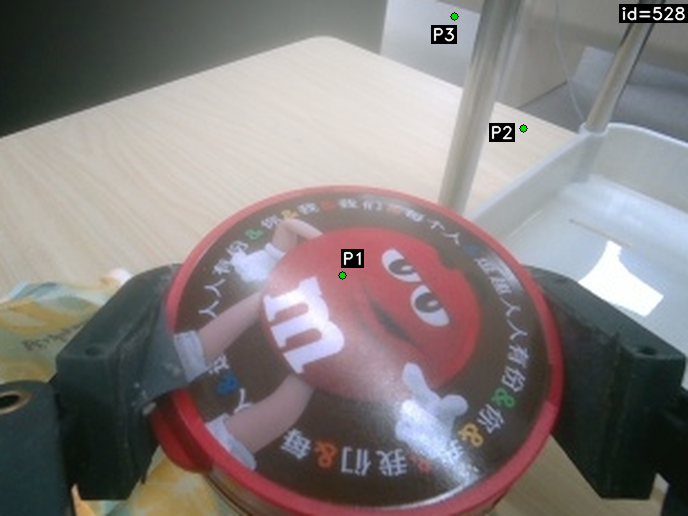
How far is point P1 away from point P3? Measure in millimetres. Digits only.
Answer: 2760
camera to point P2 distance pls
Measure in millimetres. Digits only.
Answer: 480
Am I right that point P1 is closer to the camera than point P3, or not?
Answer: yes
